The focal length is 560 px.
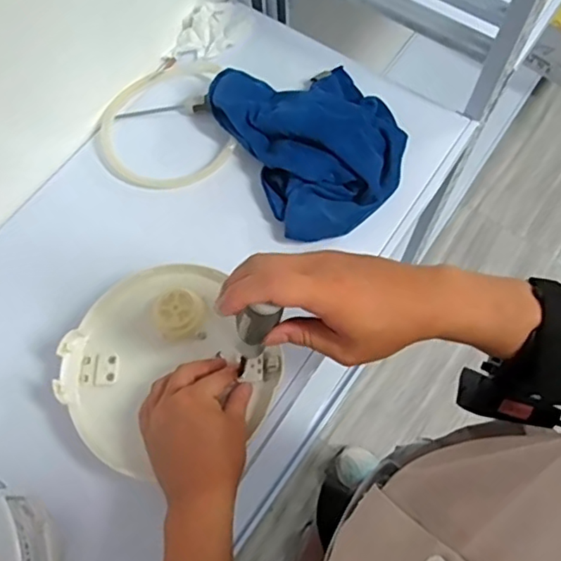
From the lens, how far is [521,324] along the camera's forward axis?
386mm

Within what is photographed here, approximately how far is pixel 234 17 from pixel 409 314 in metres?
0.590

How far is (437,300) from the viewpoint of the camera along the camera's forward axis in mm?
391

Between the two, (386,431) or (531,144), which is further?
(531,144)

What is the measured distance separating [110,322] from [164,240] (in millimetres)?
128

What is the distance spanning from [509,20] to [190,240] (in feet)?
1.432

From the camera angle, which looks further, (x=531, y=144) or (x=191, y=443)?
(x=531, y=144)

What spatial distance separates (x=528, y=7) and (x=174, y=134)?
433 millimetres

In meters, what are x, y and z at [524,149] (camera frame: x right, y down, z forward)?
(0.805, -0.433, 1.827)

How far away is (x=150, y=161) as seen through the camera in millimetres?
700

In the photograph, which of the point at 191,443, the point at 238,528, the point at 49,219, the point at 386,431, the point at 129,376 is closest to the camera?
the point at 191,443

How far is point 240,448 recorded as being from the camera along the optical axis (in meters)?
0.493

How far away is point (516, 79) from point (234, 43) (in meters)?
1.265

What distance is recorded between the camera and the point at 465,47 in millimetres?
644

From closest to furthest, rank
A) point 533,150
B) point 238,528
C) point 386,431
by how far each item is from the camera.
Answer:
point 238,528 < point 386,431 < point 533,150

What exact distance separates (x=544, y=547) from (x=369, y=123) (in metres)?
0.511

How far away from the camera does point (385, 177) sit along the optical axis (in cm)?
65.6

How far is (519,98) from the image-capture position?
1.684m

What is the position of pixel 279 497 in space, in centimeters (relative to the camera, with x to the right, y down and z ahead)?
(-0.3, 54.1, 147.5)

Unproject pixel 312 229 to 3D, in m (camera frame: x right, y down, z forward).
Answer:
(0.037, -0.059, 0.645)

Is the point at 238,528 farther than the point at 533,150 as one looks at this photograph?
No

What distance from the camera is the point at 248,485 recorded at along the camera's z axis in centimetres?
145.3

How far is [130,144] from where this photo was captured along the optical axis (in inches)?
27.81
